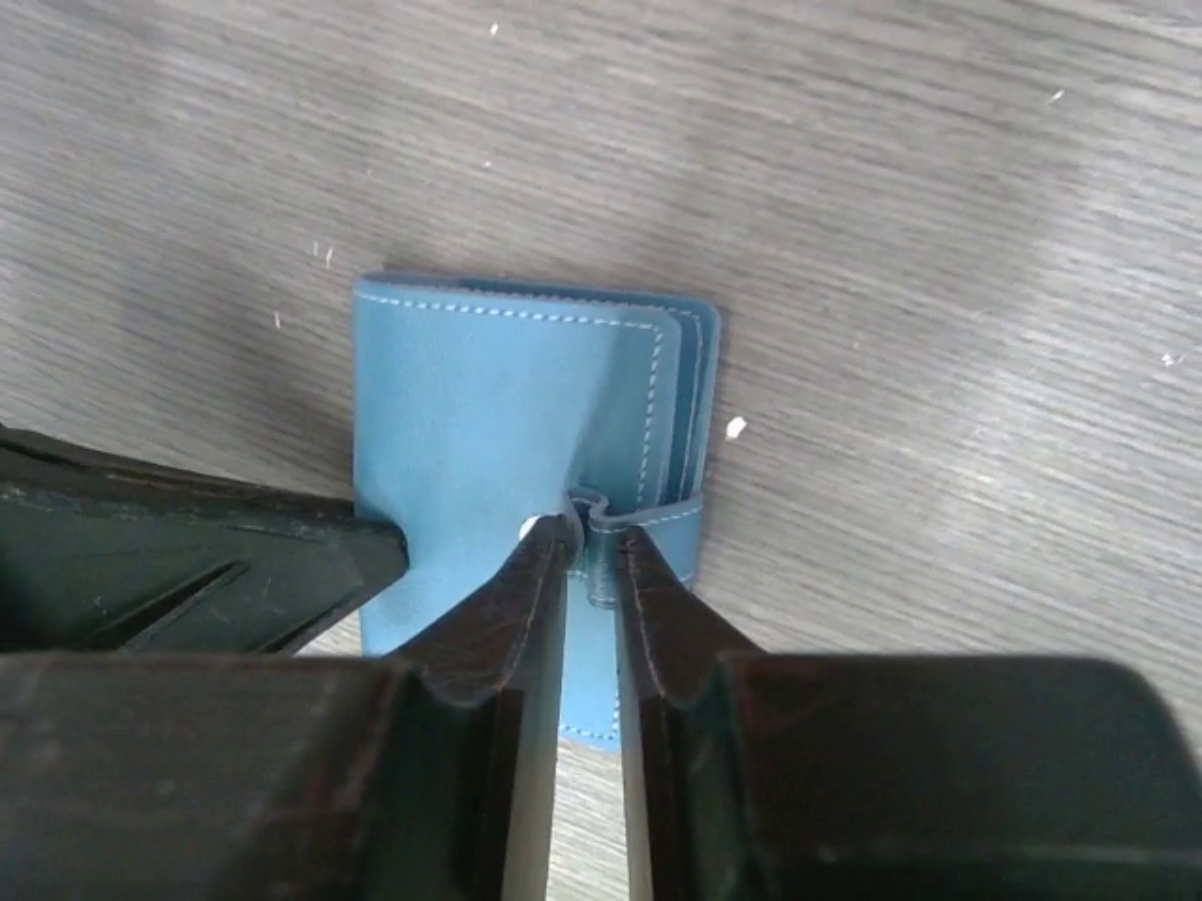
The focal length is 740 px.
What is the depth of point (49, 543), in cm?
12.8
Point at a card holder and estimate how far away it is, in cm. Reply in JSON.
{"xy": [515, 402], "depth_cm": 15.3}
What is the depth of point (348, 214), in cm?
16.8
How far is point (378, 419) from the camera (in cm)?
16.2
